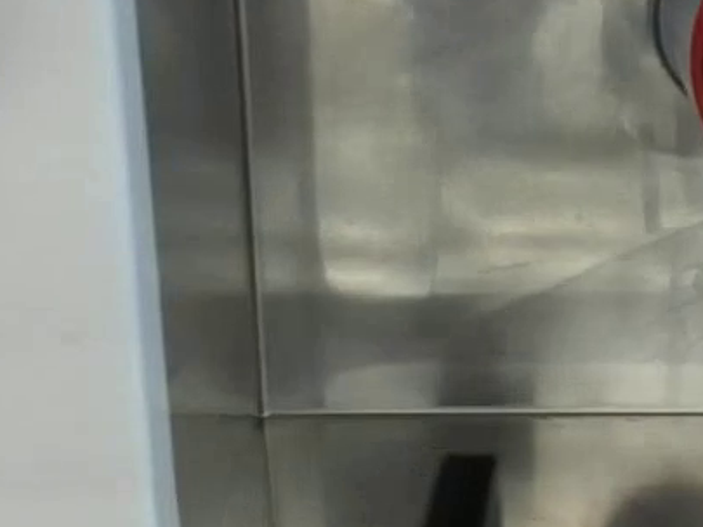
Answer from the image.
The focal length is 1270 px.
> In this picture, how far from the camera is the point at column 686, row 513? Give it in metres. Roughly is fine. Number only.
0.41
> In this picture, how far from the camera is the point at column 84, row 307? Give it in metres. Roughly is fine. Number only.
0.31
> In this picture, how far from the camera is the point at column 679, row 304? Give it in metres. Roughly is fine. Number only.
0.48
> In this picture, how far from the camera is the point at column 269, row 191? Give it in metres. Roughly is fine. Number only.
0.48
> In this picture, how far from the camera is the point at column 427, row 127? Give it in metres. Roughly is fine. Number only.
0.47
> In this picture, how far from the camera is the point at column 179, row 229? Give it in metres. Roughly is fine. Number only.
0.35
